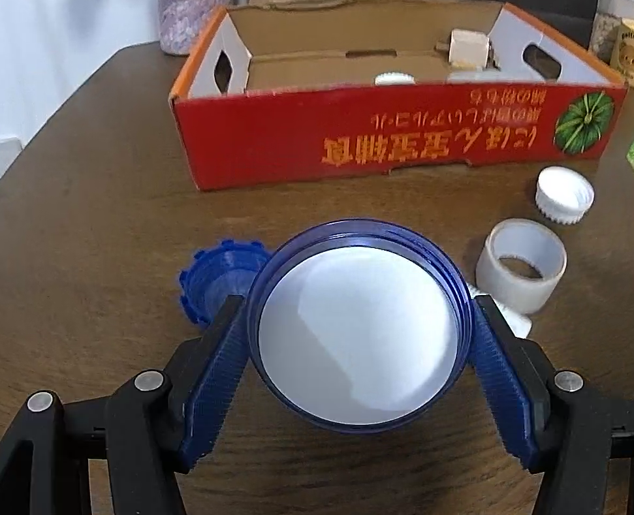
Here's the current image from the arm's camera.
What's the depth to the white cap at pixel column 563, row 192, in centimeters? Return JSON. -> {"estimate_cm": 21.9}
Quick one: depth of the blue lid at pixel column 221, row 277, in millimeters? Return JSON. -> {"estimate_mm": 201}
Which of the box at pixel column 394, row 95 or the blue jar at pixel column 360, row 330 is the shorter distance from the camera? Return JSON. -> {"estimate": "blue jar"}
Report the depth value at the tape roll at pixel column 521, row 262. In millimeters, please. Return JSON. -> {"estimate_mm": 206}
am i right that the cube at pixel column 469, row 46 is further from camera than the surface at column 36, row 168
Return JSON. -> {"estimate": true}
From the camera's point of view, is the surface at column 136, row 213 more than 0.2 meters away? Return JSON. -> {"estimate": true}
